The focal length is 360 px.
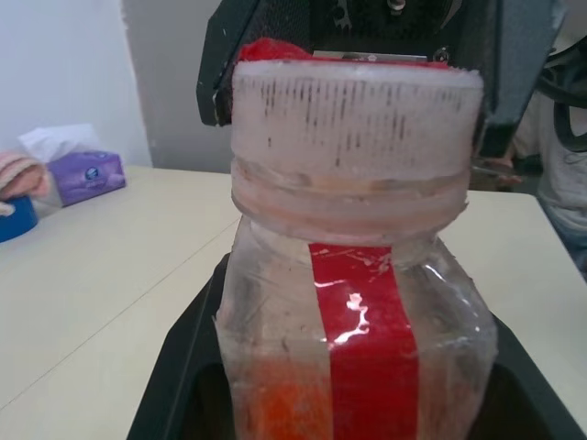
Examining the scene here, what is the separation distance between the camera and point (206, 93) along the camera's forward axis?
6.1 cm

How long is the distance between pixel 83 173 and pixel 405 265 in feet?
2.16

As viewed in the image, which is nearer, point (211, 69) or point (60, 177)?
point (211, 69)

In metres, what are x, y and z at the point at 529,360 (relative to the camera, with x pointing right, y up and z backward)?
(0.042, -0.025, -0.063)

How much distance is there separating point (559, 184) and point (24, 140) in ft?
3.72

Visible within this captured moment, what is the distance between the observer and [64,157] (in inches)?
23.46

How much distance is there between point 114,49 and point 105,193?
34.2 cm

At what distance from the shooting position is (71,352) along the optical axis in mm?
280

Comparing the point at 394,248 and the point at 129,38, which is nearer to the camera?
the point at 394,248

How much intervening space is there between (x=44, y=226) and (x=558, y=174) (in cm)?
108.7

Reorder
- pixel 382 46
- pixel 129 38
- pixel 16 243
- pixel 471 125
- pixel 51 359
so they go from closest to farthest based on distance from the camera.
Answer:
1. pixel 471 125
2. pixel 382 46
3. pixel 51 359
4. pixel 16 243
5. pixel 129 38

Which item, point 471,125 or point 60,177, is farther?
point 60,177

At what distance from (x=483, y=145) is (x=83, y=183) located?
0.67 m

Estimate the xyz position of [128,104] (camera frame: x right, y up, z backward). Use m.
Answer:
(-0.367, 0.261, -0.804)

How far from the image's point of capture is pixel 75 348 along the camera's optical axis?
28.4 cm

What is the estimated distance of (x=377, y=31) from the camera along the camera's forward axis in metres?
0.10

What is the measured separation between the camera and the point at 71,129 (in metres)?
0.62

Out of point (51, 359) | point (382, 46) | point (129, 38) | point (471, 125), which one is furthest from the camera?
point (129, 38)

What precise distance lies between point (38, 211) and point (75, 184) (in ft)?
0.25

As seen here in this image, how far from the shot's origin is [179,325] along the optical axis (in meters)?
0.07

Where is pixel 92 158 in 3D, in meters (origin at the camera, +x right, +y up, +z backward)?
(-0.344, 0.108, -0.614)

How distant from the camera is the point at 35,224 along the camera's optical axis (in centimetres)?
51.6

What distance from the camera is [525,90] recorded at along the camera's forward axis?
56 mm
